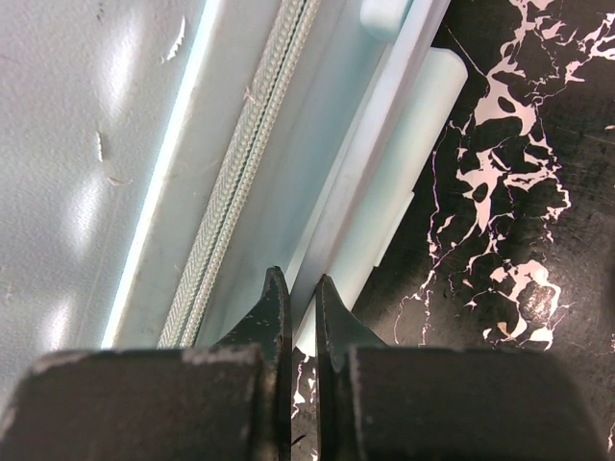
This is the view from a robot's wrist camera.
[INFO] point 391,288 depth value (mm): 211
[INFO] range to point 475,141 (mm): 186
[INFO] Distance (point 306,389, point 566,131) (mm): 203
